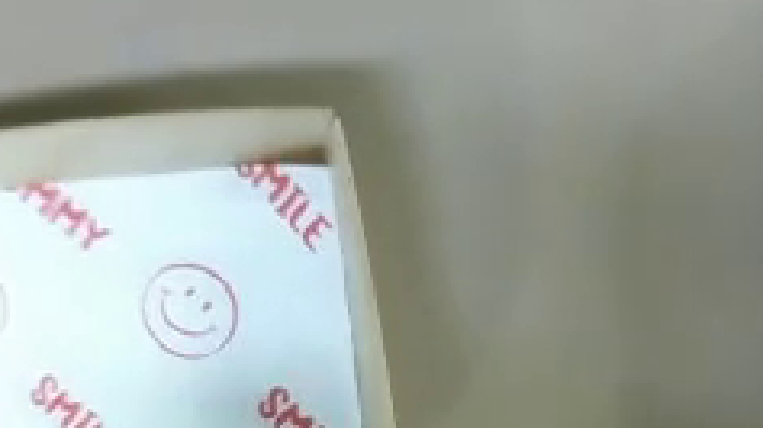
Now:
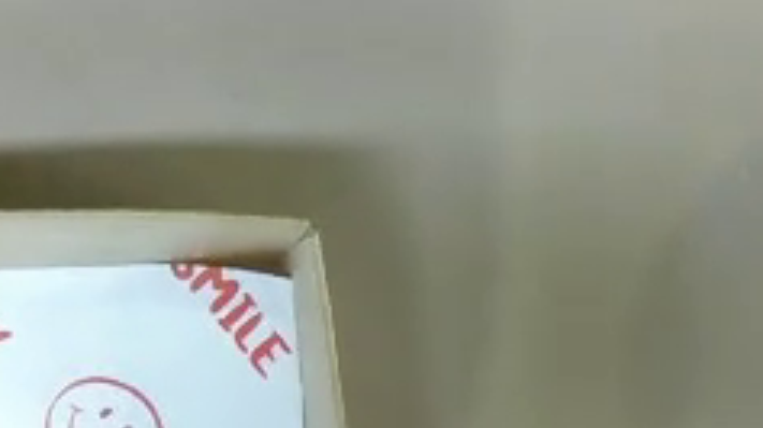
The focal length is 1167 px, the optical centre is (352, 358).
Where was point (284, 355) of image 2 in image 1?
[328, 232]
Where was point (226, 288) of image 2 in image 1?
[280, 181]
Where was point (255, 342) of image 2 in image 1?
[305, 224]
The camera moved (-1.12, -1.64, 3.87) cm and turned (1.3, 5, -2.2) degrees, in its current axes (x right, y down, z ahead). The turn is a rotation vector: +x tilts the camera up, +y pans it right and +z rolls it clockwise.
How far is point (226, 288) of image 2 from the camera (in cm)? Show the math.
In image 1: (280, 181)
Lens distortion: small
Corrected for the turn = (280, 181) rotated by (-1.3, -5, 2.2) degrees = (184, 202)
Shift in y = 202 - 288 = -86 px
Pixels from centre = 202 - 358 = -156 px
Depth = (focal length · move down - pixels from centre · move ahead) / shift = (1167 · (-1.64) - (-156) · 3.87) / (-86) = (-1913.88 - (-603.72)) / (-86) = -1310.16 / (-86) = 15.2 cm
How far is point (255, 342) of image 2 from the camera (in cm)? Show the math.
In image 1: (305, 224)
Lens distortion: small
Corrected for the turn = (305, 224) rotated by (-1.3, -5, 2.2) degrees = (207, 246)
Shift in y = 246 - 342 = -96 px
Pixels from centre = 246 - 358 = -112 px
Depth = (focal length · move down - pixels from centre · move ahead) / shift = (1167 · (-1.64) - (-112) · 3.87) / (-96) = (-1913.88 - (-433.44)) / (-96) = -1480.44 / (-96) = 15.4 cm
